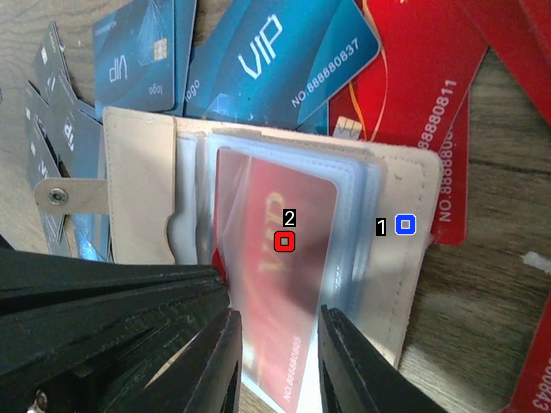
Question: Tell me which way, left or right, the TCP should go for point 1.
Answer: right

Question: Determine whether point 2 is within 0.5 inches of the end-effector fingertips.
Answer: nope

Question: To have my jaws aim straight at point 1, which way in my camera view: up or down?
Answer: up

